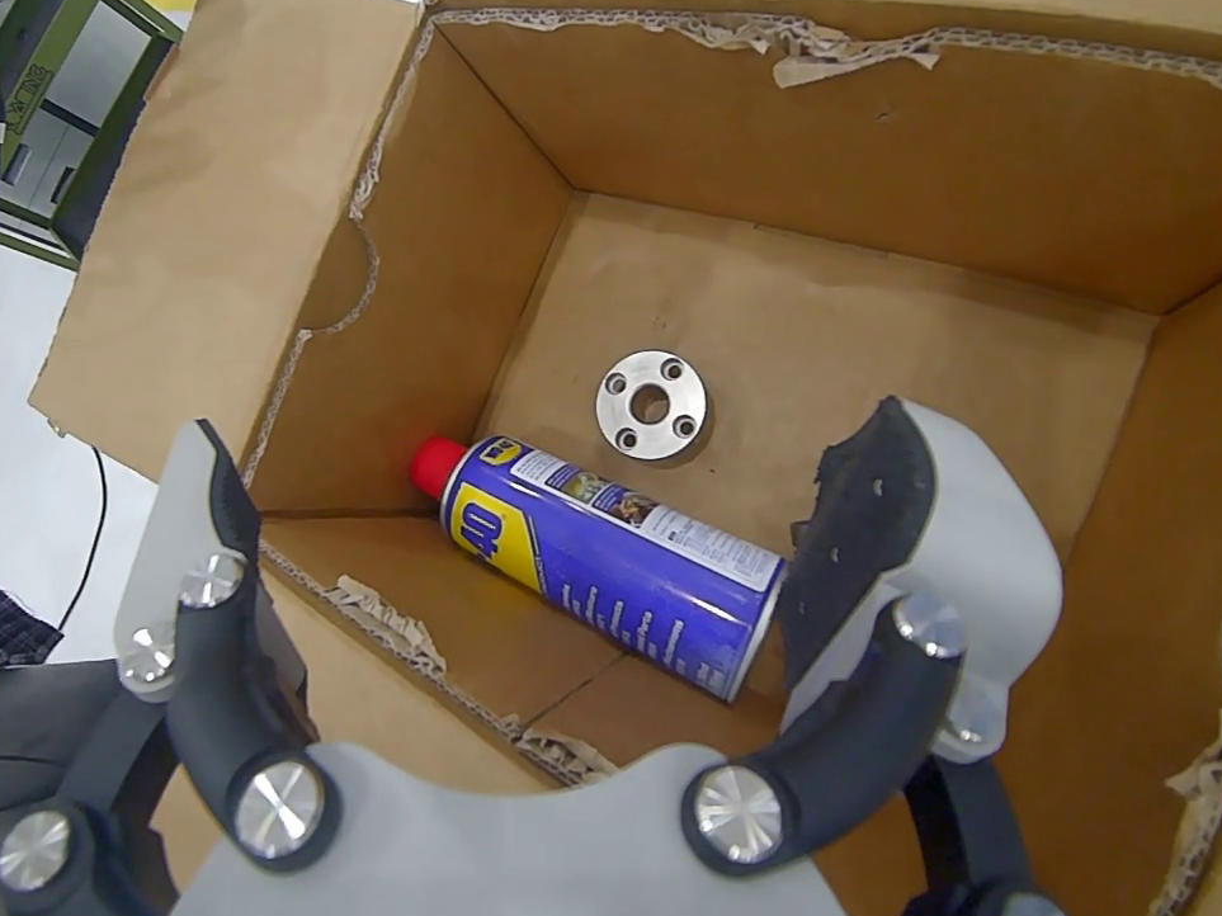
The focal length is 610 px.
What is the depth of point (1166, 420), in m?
0.196
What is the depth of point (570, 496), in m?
0.279
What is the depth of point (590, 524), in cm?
27.0
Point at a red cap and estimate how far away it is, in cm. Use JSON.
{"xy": [437, 457], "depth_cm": 33.5}
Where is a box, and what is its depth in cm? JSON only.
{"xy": [967, 84], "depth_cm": 16.1}
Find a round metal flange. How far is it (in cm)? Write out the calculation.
Pixel: (651, 405)
Edge pixels: (597, 419), (706, 391)
Size in pixels = √((706 − 597)² + (419 − 391)²) = 113 px
True size ≈ 5.8 cm
Distance = focal length × true size / size in pixels = 610 × 5.8 / 113 = 31.3 cm
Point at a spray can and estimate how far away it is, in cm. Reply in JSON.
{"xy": [690, 596], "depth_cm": 24.4}
